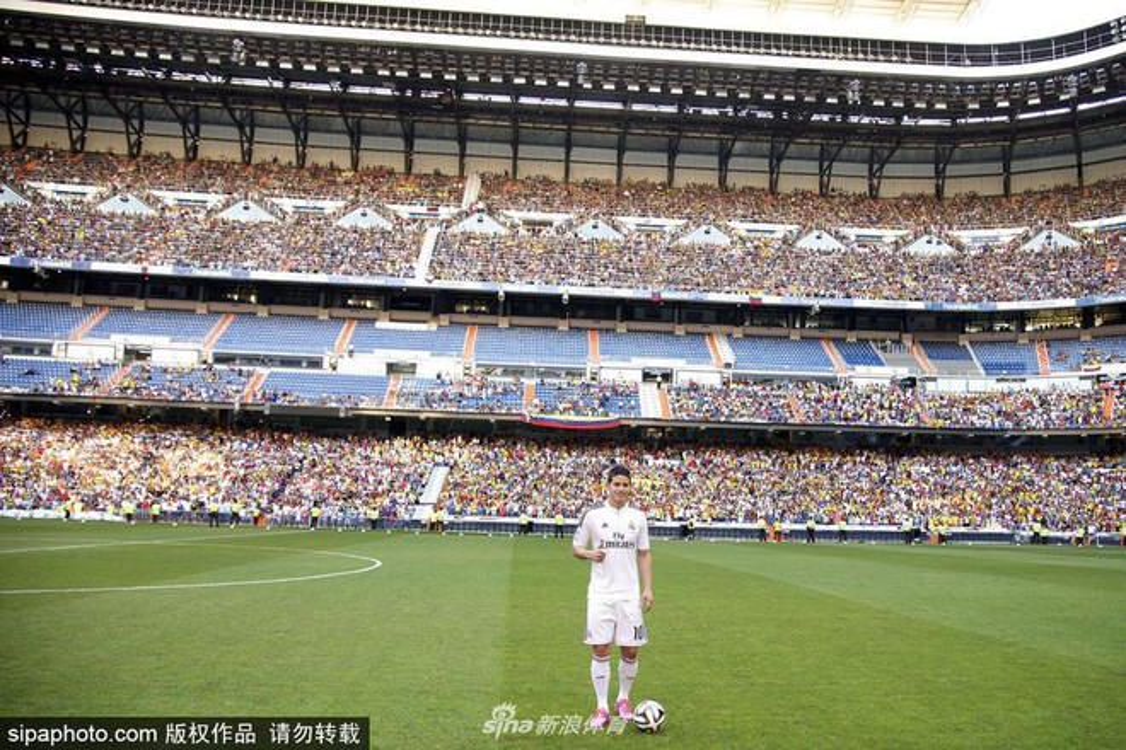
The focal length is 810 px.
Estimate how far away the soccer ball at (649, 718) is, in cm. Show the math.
Edges: (648, 699), (648, 733)
True span: about 29.7 cm
Apparent span = 733 - 699 = 34 px
Depth = focal length * true span / apparent span = 810 * 29.7 / 34 = 707.6 cm
